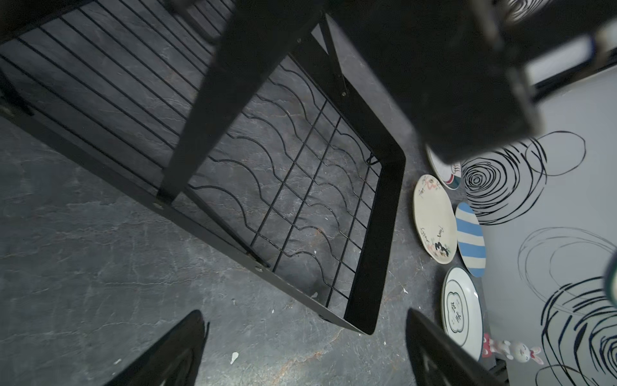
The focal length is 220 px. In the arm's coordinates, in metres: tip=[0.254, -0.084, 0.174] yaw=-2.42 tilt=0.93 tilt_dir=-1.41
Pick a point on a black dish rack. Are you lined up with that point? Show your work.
Black dish rack: at (288, 198)
Where the gripper would land if lowered straight down: (210, 287)
Gap right in the picture: about 0.088 m
Gap up in the picture: about 0.101 m
Picture right, in the arm's axes = (cos(yaw), sin(yaw)) = (cos(-2.42), sin(-2.42)) = (-0.751, -0.661)
Picture up, in the arm's axes = (-sin(yaw), cos(yaw)) = (0.661, -0.751)
Move = gap right * picture right + gap up * picture up = 0.088 * (-0.751, -0.661) + 0.101 * (0.661, -0.751) = (0.001, -0.134) m
New position = tip + move = (0.254, -0.084) + (0.001, -0.134) = (0.255, -0.218) m
Length of the move = sqrt(0.001^2 + (-0.134)^2) = 0.134 m
Lined up (within 0.02 m)? 0.134 >= 0.02, so no
